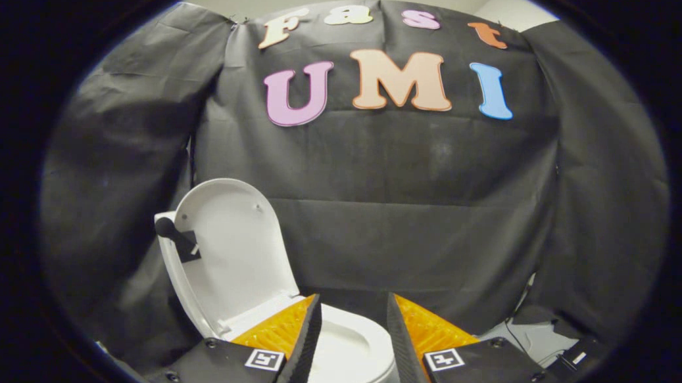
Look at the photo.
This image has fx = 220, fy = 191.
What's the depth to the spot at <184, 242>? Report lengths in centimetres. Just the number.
34.8
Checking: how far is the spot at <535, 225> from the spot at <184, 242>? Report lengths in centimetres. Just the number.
109.0
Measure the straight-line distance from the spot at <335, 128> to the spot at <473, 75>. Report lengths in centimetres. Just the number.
57.9
